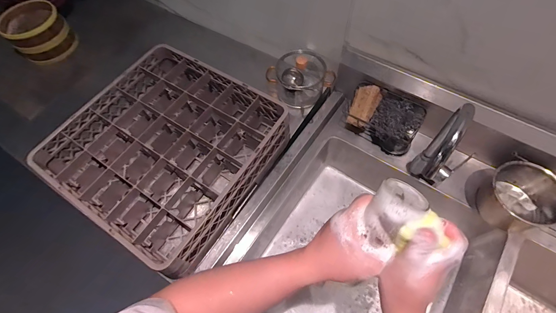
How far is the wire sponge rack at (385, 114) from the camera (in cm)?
79.6
